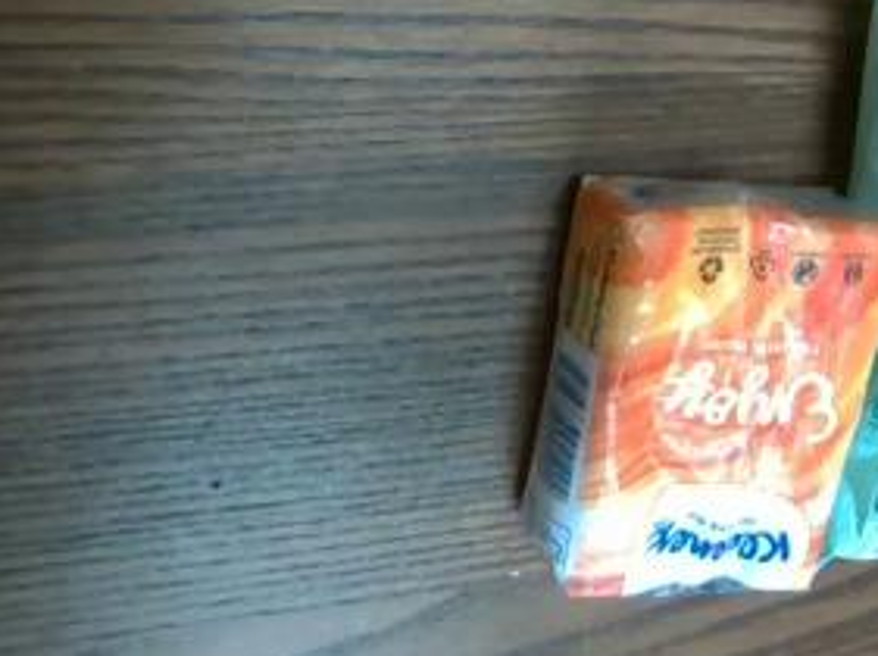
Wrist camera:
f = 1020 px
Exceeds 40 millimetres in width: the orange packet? yes
